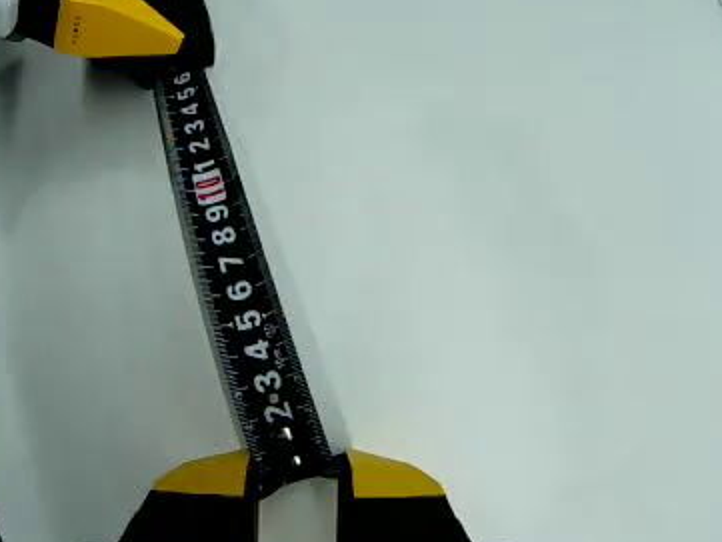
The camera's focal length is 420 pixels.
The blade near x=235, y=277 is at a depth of 120 mm.
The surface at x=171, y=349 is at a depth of 134 mm.
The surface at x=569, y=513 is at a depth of 128 mm.
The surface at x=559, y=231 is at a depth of 157 mm.
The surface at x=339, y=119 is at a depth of 163 mm.
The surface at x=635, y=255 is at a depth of 158 mm.
